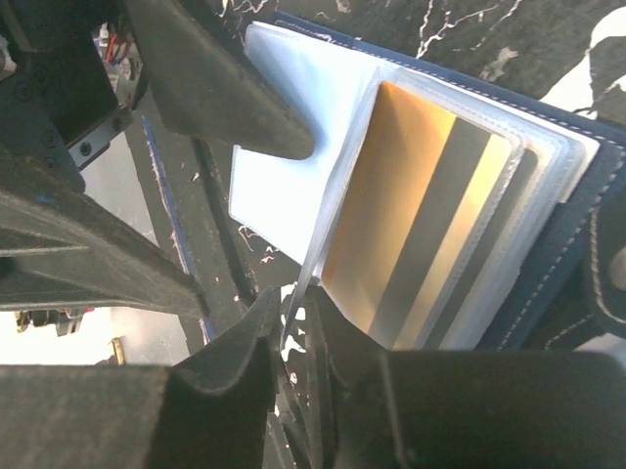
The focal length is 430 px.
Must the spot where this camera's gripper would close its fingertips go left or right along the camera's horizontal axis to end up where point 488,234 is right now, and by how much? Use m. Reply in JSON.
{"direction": "right", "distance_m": 0.055}

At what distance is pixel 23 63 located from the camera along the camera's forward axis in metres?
0.145

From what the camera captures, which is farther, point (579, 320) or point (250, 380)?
point (579, 320)

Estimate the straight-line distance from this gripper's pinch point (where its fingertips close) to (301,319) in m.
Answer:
0.077

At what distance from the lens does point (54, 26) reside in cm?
14.0

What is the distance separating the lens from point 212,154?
283 millimetres

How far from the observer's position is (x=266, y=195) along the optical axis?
7.88 inches

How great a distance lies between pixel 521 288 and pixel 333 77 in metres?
0.094

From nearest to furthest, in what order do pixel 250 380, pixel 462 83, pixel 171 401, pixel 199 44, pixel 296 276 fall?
pixel 171 401 < pixel 250 380 < pixel 462 83 < pixel 199 44 < pixel 296 276

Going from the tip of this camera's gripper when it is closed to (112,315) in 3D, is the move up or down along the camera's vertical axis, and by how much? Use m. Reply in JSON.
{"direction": "down", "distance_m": 0.105}

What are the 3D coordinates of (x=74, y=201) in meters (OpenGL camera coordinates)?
(-0.060, 0.008, -0.105)

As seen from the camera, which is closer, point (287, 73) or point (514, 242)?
point (514, 242)

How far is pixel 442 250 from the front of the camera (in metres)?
0.127

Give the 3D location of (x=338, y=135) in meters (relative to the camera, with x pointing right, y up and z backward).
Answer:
(0.009, 0.036, -0.155)

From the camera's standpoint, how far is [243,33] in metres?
0.225

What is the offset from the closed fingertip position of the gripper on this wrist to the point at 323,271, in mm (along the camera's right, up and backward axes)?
(11, 5, -28)

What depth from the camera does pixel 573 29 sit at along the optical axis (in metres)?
0.106

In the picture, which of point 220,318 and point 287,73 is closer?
point 287,73

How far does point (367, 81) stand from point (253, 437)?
0.114 metres

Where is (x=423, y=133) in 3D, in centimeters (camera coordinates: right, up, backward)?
(3.2, 2.9, -12.4)

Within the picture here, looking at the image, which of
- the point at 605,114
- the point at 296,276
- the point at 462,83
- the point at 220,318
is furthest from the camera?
the point at 220,318

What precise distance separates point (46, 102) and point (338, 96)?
4.36 inches

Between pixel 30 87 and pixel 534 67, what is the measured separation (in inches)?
6.13

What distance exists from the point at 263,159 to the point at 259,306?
96mm

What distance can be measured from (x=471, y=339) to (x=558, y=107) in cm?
7.1

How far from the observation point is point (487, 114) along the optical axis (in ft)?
0.361

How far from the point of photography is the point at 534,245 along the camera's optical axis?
117mm
